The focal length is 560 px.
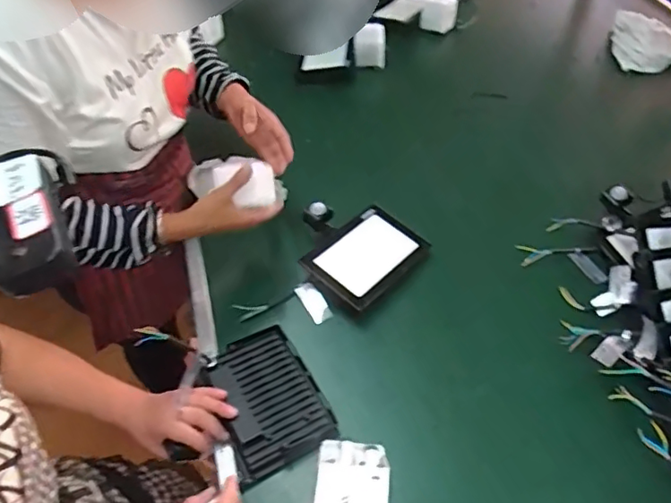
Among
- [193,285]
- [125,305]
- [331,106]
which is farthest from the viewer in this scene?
[331,106]

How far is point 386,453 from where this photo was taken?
0.700 m

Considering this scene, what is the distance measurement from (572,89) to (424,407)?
1.009 m

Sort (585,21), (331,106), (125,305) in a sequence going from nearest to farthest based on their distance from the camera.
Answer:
1. (125,305)
2. (331,106)
3. (585,21)

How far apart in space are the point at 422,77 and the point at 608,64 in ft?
1.576

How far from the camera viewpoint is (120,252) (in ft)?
2.574

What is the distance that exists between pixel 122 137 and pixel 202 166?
0.237 metres

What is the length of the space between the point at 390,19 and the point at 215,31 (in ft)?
1.515

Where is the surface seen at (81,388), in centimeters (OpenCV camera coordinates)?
(-33.5, 18.2, 75.1)

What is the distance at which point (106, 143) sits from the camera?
78.9 centimetres

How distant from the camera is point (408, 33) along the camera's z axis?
1484 millimetres

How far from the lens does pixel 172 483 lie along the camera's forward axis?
0.866 meters

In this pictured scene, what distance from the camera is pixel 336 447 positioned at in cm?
70.1

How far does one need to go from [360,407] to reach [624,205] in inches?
22.79

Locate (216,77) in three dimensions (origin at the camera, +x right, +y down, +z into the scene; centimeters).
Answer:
(-20.7, -30.3, 98.0)

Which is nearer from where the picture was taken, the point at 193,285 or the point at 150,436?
the point at 150,436

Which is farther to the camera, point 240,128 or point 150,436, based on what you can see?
point 240,128

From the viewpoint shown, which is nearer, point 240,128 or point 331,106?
point 240,128

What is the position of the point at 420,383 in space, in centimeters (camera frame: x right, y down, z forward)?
(11.8, 18.3, 77.2)

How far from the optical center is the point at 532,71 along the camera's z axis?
4.609ft

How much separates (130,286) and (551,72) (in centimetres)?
112.8

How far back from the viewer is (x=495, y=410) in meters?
0.758

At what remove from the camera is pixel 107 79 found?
2.453 ft
